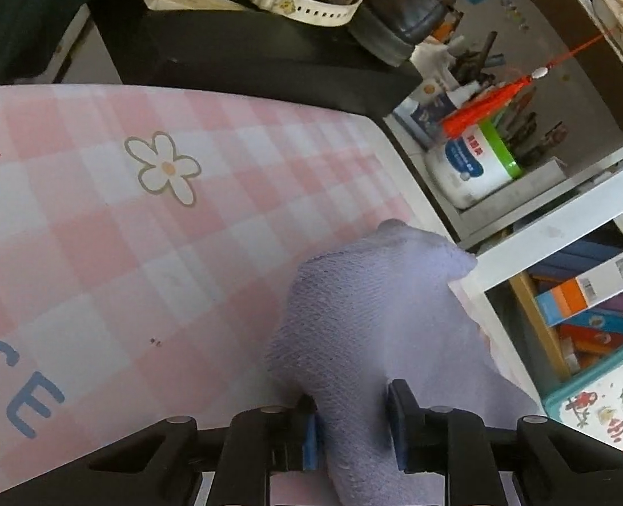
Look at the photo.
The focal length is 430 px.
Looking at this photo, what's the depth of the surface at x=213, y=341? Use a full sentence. Measured from the camera, the surface at x=213, y=341 is 14.6cm away.
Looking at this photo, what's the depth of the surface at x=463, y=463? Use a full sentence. Measured from the camera, the surface at x=463, y=463 is 6.9cm away.
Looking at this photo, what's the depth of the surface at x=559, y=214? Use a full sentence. Measured from the camera, the surface at x=559, y=214 is 39.1cm away.
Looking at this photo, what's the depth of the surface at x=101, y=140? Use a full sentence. Measured from the camera, the surface at x=101, y=140 is 15.1cm away.
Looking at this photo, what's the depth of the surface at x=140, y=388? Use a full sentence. Measured from the camera, the surface at x=140, y=388 is 11.6cm away.
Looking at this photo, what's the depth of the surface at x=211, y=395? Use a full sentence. Measured from the camera, the surface at x=211, y=395 is 13.3cm away.
